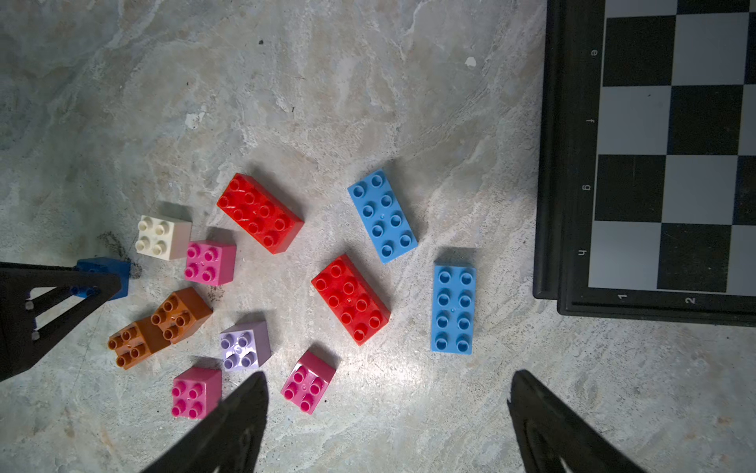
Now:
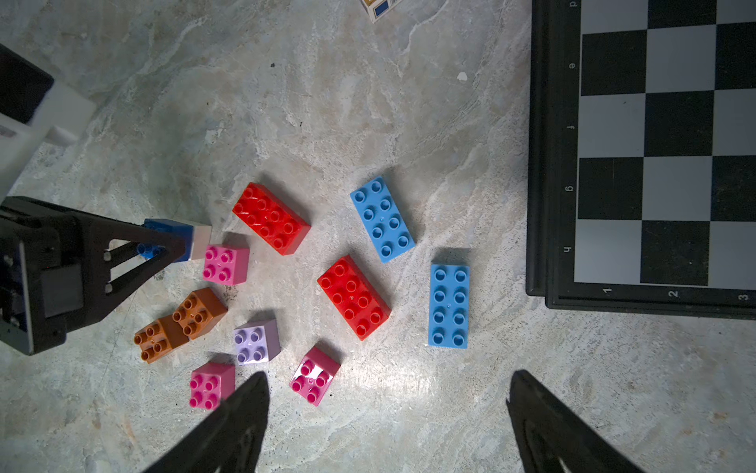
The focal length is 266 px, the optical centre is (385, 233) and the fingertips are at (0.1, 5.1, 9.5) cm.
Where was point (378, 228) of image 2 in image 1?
[379, 225]
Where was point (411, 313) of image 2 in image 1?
[411, 316]
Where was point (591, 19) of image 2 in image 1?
[616, 2]
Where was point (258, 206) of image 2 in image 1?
[245, 199]
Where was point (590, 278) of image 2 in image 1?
[604, 282]
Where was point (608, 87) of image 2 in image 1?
[632, 78]
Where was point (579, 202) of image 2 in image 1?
[597, 202]
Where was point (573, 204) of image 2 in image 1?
[590, 204]
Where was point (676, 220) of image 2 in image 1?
[697, 224]
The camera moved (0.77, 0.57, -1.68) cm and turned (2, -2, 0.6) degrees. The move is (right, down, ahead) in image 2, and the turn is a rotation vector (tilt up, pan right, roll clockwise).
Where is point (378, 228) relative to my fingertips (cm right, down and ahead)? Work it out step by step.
Match in image 1: (379, 225)
Lens distortion: small
Without the rotation = (379, 225) rotated by (-2, 2, -0.6) degrees = (388, 234)
Disparity in x = 388 - 378 = 10 px
Pixels from centre = 388 - 385 = 3 px
Depth = (focal length · move right - pixels from centre · move ahead) / disparity = (266 · 0.77 - 3 · (-1.68)) / 10 = (204.82 - (-5.04)) / 10 = 209.86 / 10 = 21.0 cm
Right of the camera = (x - centre x) · depth / focal length = (378 - 385) · 21.0 / 266 = -0.6 cm
Down from the camera = (y - centre y) · depth / focal length = (228 - 233) · 21.0 / 266 = -0.4 cm
Offset = (right, down, depth) - fingertips = (-0.6, -0.4, 21.0) - (0.1, 5.1, 9.5) = (-0.7, -5.5, 11.5) cm
Would the fingertips close on that exact spot? no
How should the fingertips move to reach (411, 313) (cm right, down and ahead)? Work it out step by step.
Match in image 1: (411, 316)
Lens distortion: small
Without the rotation = (411, 316) rotated by (-2, 2, -0.6) degrees = (422, 326)
Disparity in y = 326 - 313 = 13 px
Pixels from centre = 326 - 233 = 93 px
Depth = (focal length · move down - pixels from centre · move ahead) / disparity = (266 · 0.57 - 93 · (-1.68)) / 13 = (151.62 - (-156.24)) / 13 = 307.86 / 13 = 23.7 cm
Right of the camera ≈ 2.3 cm
Down from the camera ≈ 6.7 cm
Offset = (right, down, depth) - fingertips = (2.3, 6.7, 23.7) - (0.1, 5.1, 9.5) = (2.2, 1.6, 14.2) cm
Would the fingertips close on that exact spot? no
